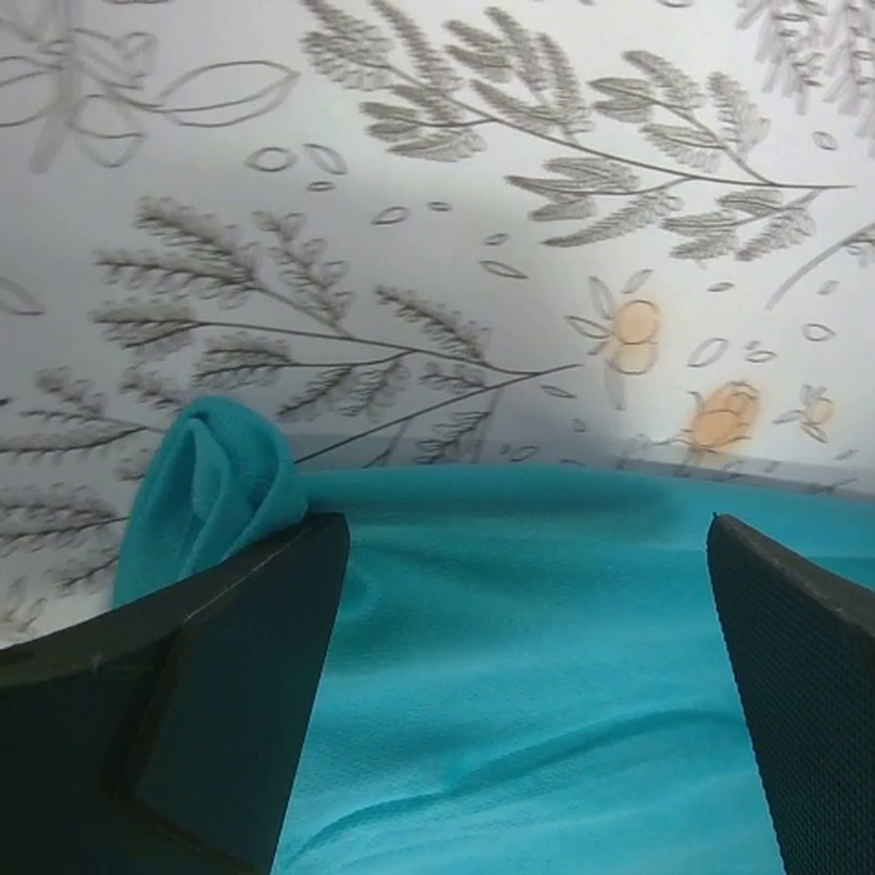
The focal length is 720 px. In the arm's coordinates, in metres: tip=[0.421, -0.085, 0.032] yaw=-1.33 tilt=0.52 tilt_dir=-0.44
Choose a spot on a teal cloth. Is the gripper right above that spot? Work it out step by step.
Teal cloth: pixel (527, 706)
Spot straight below the gripper: (503, 502)
Error right in the image ~ 0.007 m
Error up in the image ~ -0.068 m
Image right, in the arm's axes = (cos(yaw), sin(yaw)) = (cos(-1.33), sin(-1.33)) = (0.238, -0.971)
Image up, in the arm's axes = (-sin(yaw), cos(yaw)) = (0.971, 0.238)
Move = error right * image right + error up * image up = 0.007 * (0.238, -0.971) + (-0.068) * (0.971, 0.238) = (-0.064, -0.023) m
New position = tip + move = (0.421, -0.085) + (-0.064, -0.023) = (0.357, -0.108) m
Length of the move = sqrt((-0.064)**2 + (-0.023)**2) = 0.068 m
Lined up (within 0.02 m)? 0.068 >= 0.02, so no
